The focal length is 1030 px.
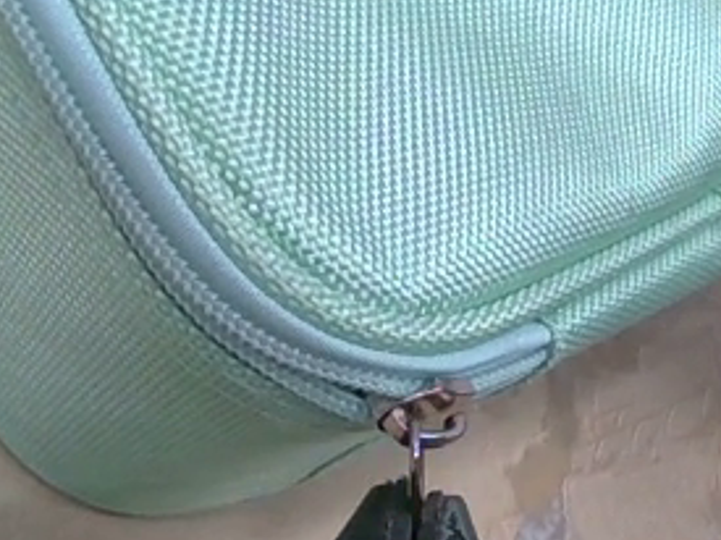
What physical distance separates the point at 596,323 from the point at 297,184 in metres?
0.051

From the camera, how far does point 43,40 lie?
0.123 m

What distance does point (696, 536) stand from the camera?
271 millimetres

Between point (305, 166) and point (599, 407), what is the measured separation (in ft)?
0.543

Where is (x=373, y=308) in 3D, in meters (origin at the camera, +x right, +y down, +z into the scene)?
(0.002, 0.005, 0.124)

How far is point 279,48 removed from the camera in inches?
5.17

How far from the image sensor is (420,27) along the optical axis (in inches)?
5.70

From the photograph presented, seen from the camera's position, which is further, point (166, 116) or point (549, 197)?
point (549, 197)

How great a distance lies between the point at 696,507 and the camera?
27.5 centimetres

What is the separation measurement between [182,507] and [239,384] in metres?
0.061

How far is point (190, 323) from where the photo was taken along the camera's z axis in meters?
0.123

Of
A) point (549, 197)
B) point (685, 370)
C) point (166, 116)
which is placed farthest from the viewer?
point (685, 370)

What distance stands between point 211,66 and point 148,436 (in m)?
0.053

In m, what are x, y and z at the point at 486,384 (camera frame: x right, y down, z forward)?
(0.017, 0.015, 0.133)

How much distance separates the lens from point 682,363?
294 mm

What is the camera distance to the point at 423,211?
0.133 metres

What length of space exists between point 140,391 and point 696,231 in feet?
0.305

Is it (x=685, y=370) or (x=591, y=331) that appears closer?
(x=591, y=331)

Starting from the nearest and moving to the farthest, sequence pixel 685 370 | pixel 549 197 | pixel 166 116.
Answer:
pixel 166 116 < pixel 549 197 < pixel 685 370

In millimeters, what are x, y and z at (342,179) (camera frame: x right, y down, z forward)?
(-2, -11, 129)

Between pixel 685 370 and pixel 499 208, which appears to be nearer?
pixel 499 208

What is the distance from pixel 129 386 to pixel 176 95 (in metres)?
0.040

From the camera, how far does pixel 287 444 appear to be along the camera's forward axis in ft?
0.466
